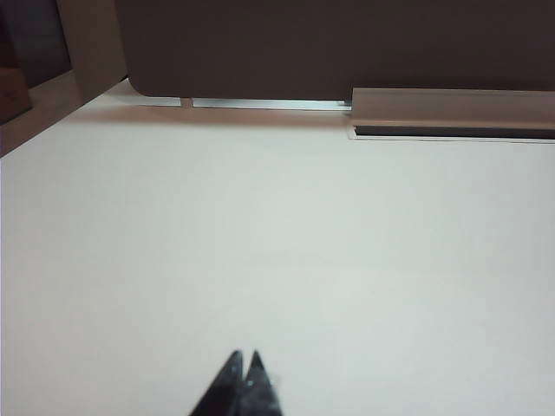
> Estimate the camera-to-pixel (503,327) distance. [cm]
29.9 centimetres
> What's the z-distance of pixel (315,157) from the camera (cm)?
57.4 centimetres
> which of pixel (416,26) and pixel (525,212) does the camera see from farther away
Pixel (416,26)
